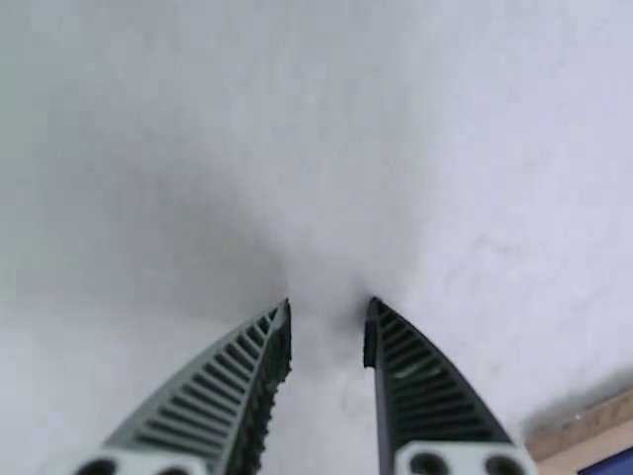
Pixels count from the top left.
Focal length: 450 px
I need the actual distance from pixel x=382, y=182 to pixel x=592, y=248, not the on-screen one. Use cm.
6.3 cm

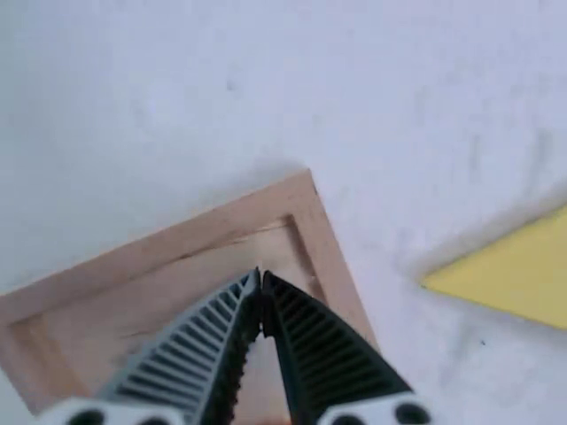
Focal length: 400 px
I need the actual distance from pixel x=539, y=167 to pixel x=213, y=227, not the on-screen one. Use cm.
10.1 cm

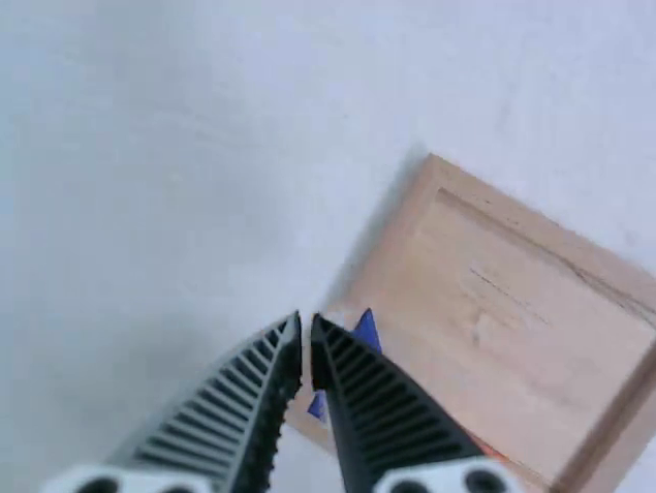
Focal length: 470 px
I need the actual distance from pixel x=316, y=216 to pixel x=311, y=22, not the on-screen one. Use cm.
7.4 cm

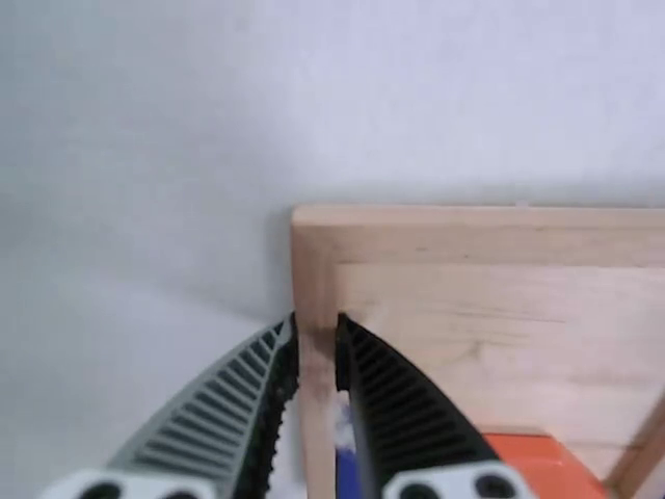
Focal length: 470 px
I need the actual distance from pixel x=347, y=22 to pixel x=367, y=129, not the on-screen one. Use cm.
2.3 cm

